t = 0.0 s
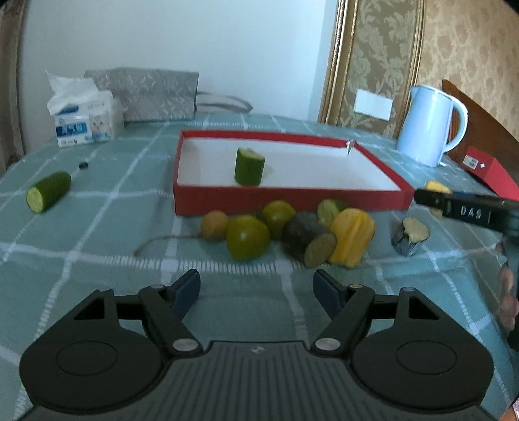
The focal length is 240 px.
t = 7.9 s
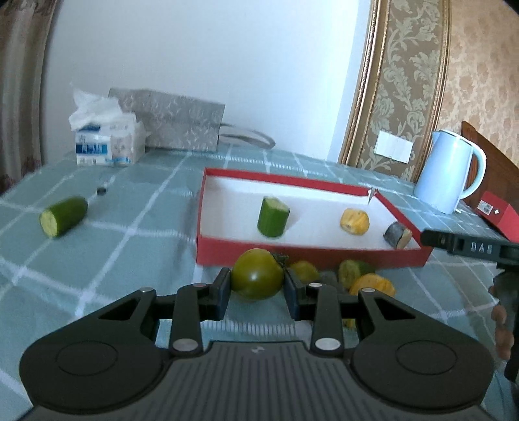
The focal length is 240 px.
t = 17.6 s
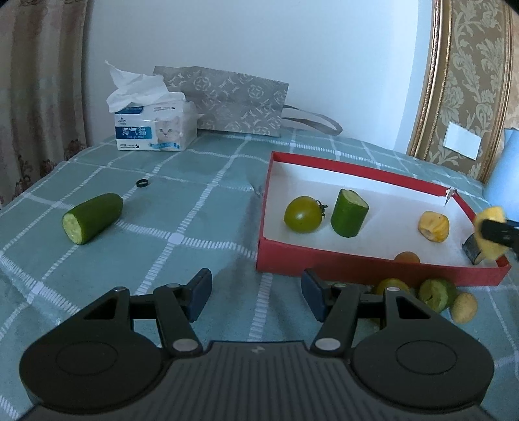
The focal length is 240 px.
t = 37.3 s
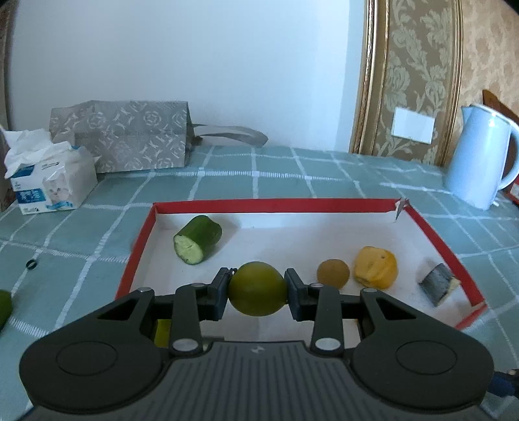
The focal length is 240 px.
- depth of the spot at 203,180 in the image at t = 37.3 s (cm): 37.6
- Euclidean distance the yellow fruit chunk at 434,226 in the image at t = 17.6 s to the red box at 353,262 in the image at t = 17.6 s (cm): 16.2
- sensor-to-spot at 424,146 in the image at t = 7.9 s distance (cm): 78.9
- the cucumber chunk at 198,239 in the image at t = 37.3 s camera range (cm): 21.0
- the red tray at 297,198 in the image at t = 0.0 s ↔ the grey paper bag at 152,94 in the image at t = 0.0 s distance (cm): 44.8
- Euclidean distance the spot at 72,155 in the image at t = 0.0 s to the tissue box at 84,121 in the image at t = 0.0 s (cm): 7.5
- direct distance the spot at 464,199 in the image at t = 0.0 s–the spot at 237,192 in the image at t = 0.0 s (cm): 20.5
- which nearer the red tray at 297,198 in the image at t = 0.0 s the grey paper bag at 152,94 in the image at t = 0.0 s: red tray
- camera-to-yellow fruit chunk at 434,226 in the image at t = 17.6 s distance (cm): 24.1
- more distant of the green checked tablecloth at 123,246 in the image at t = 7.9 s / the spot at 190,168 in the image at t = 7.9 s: spot at 190,168 in the image at t = 7.9 s
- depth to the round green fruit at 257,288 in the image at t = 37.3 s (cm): 12.6
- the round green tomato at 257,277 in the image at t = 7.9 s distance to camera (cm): 13.6
